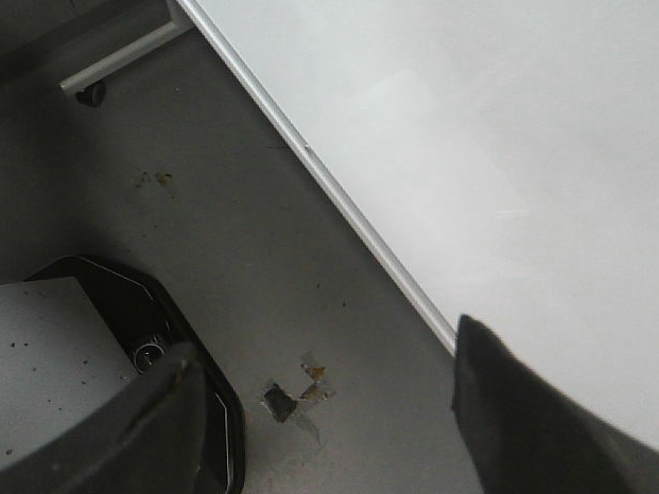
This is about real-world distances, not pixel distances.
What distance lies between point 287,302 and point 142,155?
0.440 metres

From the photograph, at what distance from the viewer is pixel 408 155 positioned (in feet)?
1.226

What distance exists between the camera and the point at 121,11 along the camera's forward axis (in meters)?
1.150

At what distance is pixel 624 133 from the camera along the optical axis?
28.0cm

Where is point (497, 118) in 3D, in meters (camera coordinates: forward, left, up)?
(0.322, -0.103, 0.079)

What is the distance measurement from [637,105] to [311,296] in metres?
0.840

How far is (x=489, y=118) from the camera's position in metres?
0.325

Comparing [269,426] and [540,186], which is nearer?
[540,186]

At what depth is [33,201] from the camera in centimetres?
105.0

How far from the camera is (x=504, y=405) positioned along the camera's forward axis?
89 millimetres

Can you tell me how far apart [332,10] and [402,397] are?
824 mm

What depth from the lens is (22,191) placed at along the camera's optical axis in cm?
105.2

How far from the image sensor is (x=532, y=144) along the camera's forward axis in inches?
12.35

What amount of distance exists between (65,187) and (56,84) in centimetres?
23.6

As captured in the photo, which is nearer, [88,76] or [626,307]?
[626,307]

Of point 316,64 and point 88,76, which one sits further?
point 88,76

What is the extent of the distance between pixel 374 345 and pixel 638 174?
0.811 metres

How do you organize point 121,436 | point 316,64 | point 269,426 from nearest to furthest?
1. point 121,436
2. point 316,64
3. point 269,426

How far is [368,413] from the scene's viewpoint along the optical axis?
3.367 feet

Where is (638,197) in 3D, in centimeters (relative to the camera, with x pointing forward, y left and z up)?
(28.7, -16.7, 2.7)

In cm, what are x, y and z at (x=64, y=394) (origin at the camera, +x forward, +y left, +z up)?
(64.4, 32.4, -18.1)

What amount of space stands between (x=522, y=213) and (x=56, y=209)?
3.239 feet

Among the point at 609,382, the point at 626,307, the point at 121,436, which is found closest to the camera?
the point at 121,436
